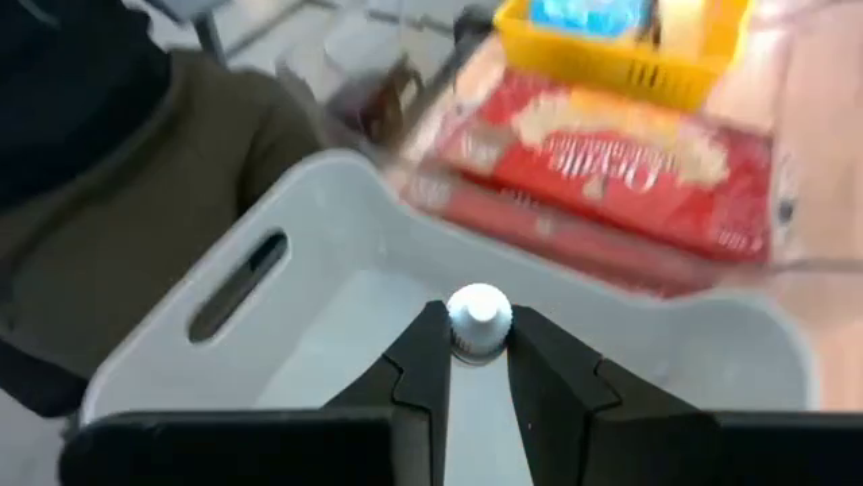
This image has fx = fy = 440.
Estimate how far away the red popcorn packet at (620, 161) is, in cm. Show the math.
Real span: about 15.7 cm
Opposite edges: (471, 116), (770, 207)
Apparent span = sqrt((770 - 471)^2 + (207 - 116)^2) = 313 px
Distance from the camera = focal length * real span / apparent span = 440 * 15.7 / 313 = 22.1 cm
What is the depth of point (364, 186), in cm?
19.5
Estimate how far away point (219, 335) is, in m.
0.175
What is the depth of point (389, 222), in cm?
20.7
